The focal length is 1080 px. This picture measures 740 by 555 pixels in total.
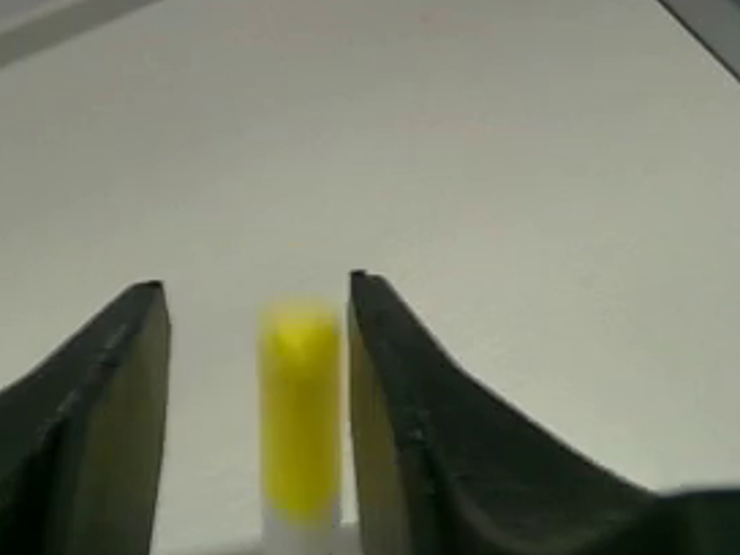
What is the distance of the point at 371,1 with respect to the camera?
0.427m

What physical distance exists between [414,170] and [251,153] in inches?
2.39

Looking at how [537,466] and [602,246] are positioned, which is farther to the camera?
[602,246]

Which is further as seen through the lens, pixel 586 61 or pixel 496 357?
pixel 586 61

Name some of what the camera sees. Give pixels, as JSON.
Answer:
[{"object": "thin white yellow-tipped pen", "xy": [292, 404]}]

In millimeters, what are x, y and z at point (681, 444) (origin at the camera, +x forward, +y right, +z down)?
(318, 88, 47)

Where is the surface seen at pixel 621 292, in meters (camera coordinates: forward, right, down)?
(0.345, 0.078, 0.004)

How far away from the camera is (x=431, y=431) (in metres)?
0.094

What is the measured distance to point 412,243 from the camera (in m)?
0.364

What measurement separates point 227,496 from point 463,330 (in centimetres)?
8.9

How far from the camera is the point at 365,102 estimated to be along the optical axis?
1.307 feet

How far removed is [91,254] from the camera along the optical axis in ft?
1.231

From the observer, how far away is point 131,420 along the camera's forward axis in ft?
0.408

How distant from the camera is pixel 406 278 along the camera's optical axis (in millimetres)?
357

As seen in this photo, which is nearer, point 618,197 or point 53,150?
point 618,197

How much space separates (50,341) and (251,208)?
8.2 cm

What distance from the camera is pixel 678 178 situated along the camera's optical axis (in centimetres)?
36.5

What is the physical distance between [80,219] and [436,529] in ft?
1.087
